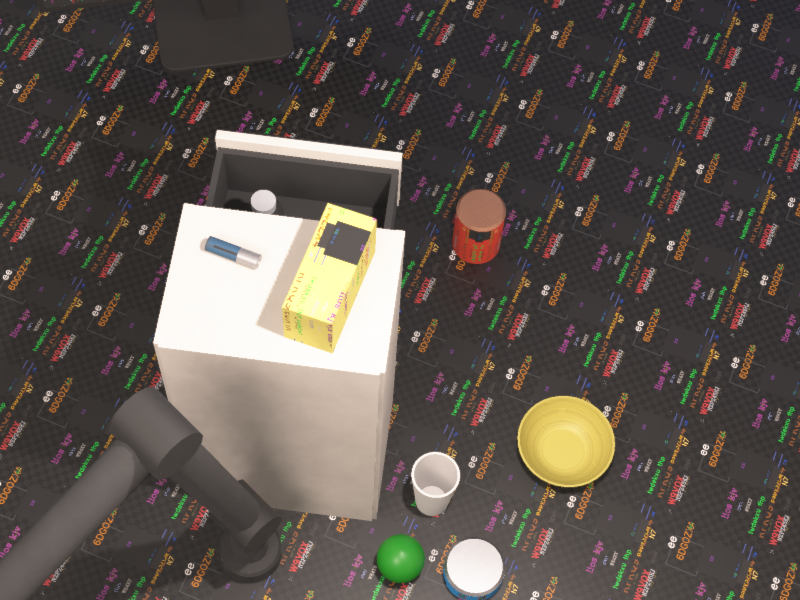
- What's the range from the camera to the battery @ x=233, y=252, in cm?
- 178 centimeters
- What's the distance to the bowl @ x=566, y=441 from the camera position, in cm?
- 225 centimeters
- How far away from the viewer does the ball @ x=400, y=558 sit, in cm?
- 210 centimeters
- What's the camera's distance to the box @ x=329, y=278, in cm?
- 170 centimeters
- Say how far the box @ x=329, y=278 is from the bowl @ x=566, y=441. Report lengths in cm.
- 68 centimeters
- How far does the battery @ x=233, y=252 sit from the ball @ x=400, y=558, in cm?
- 55 centimeters
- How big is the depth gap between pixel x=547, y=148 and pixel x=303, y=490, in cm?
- 37 centimeters
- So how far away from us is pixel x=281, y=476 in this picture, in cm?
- 207 centimeters
